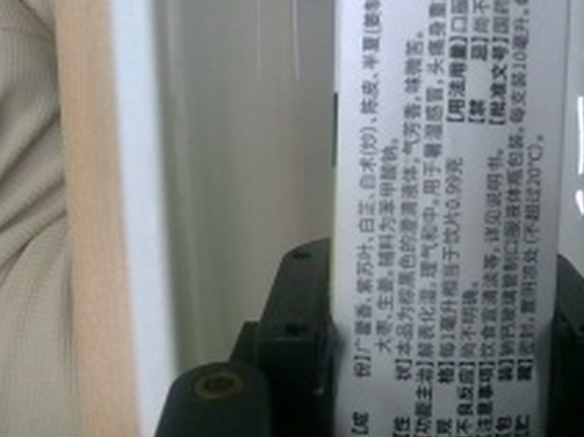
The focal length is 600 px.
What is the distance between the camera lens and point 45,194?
30.7cm

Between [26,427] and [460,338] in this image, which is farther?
[26,427]

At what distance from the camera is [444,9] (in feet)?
0.240

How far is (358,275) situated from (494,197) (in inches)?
0.78

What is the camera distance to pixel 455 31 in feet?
0.240

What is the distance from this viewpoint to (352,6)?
75 millimetres

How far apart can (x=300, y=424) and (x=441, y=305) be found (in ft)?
0.079

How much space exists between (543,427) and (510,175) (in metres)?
0.034

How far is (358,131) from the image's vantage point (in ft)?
0.250

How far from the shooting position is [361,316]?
0.252 ft

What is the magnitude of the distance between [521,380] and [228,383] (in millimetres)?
38

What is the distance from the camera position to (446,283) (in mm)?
75

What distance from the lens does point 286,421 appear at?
7.7 cm

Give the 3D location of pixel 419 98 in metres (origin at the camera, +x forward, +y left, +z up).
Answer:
(0.074, -0.016, 0.015)

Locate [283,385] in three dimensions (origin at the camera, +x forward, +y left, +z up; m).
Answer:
(0.076, 0.001, -0.021)

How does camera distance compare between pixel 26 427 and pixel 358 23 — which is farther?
pixel 26 427

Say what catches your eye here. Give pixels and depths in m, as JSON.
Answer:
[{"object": "box", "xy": [449, 208], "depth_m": 0.075}]
